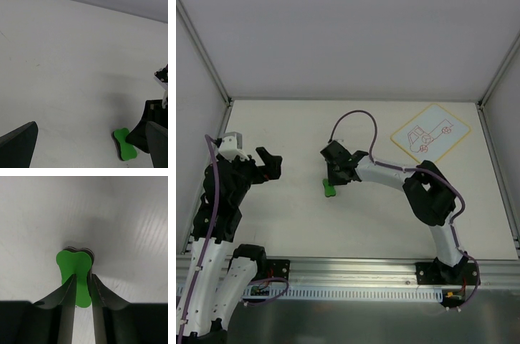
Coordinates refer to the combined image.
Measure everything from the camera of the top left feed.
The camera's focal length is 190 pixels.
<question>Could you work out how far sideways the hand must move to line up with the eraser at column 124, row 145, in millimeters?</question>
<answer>71 mm to the right or so.</answer>
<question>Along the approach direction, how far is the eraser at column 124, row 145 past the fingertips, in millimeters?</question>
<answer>Roughly 113 mm.</answer>
